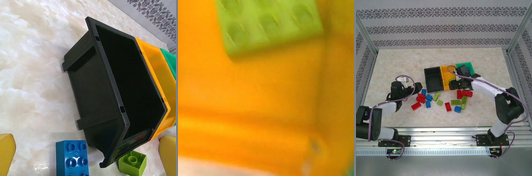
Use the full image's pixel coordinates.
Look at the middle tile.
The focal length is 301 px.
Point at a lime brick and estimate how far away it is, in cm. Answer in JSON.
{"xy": [271, 11], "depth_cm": 14.5}
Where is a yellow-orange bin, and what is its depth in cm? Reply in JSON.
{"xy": [207, 131], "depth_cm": 12.7}
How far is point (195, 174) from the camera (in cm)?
17.3
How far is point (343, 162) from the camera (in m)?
0.114
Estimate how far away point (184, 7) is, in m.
0.174
